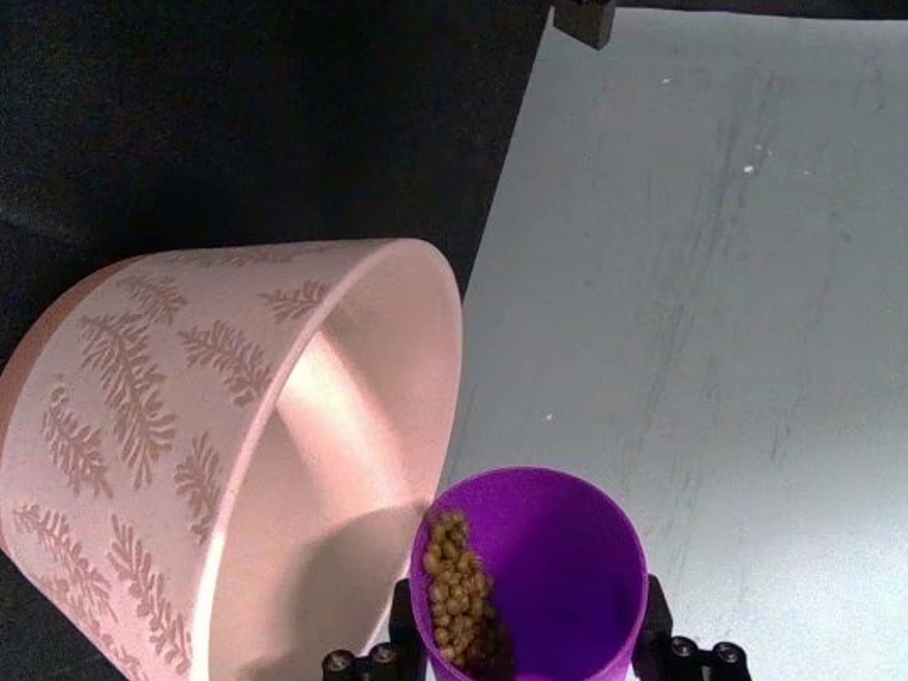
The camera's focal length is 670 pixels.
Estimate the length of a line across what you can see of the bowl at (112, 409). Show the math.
Physical span ≈ 10.7 cm
Edges: (89, 639), (382, 240)
Apparent span = √((382 − 89)² + (639 − 240)²) = 495 px
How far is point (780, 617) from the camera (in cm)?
66.5
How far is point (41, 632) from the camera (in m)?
0.185
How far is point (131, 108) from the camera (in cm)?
16.6
